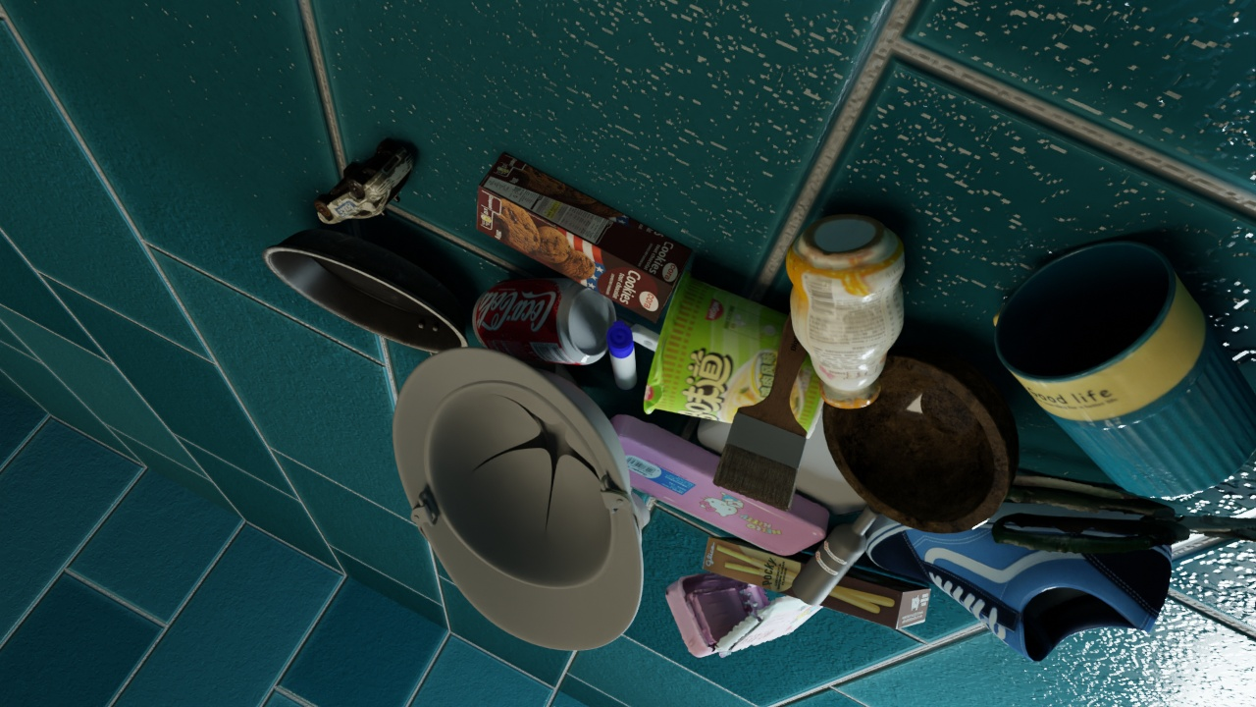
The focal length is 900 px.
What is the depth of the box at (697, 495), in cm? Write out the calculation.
Edge pixels: (611, 424), (827, 529)
Physical size ≈ 21.3 cm
Apparent size = √((827 − 611)² + (529 − 424)²) = 240 px
Distance = focal length × physical size / apparent size = 900 × 21.3 / 240 = 79.9 cm
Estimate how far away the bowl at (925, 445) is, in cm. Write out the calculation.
Edge pixels: (826, 440), (1018, 440)
Physical size ≈ 12.0 cm
Apparent size = 1018 − 826 = 192 px
Distance = focal length × physical size / apparent size = 900 × 12.0 / 192 = 56.2 cm
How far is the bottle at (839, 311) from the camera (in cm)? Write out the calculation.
Edge pixels: (845, 214), (845, 409)
Physical size ≈ 10.9 cm
Apparent size = 409 − 214 = 195 px
Distance = focal length × physical size / apparent size = 900 × 10.9 / 195 = 50.3 cm
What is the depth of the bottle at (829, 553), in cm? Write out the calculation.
Edge pixels: (872, 511), (800, 599)
Physical size ≈ 9.5 cm
Apparent size = √((872 − 800)² + (599 − 511)²) = 114 px
Distance = focal length × physical size / apparent size = 900 × 9.5 / 114 = 75.0 cm
